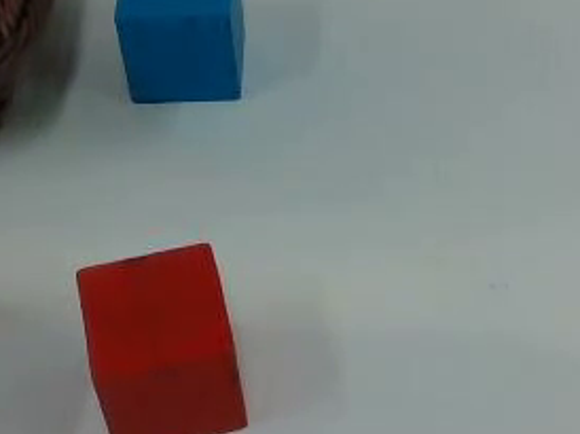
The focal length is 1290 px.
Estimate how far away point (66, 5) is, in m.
0.62
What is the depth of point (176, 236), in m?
0.52
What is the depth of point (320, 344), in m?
0.48
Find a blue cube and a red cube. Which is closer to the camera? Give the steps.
Blue cube: at (178, 11), depth ~ 53.5 cm
Red cube: at (153, 312), depth ~ 43.4 cm
Compare the depths: 43.4 < 53.5
Closer: red cube
